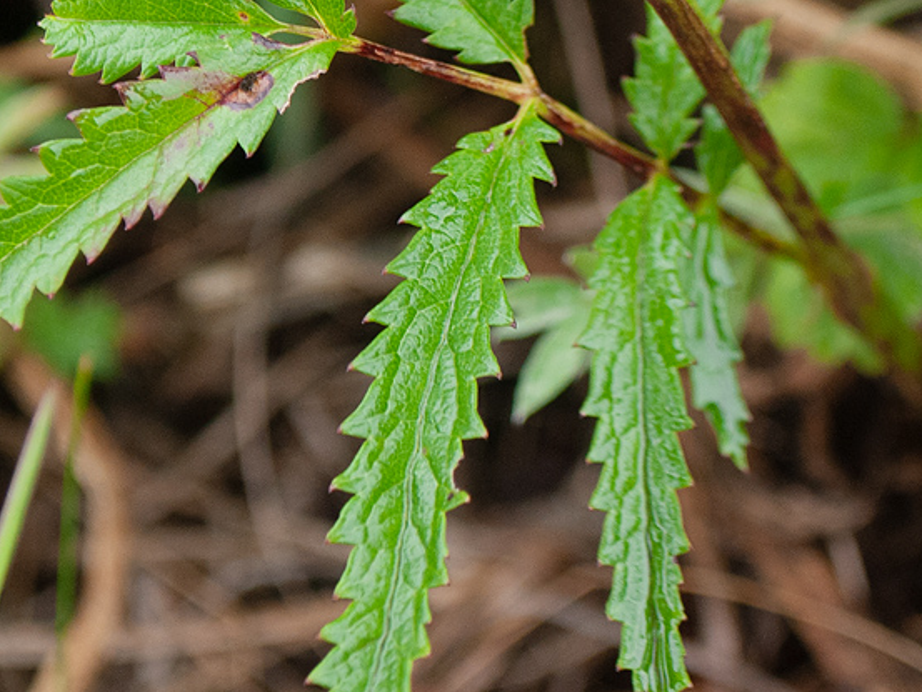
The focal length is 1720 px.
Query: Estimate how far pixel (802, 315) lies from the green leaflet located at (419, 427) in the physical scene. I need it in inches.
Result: 3.3
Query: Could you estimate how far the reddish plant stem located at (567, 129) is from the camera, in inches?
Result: 5.8
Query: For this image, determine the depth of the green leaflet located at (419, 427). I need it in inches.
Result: 5.2
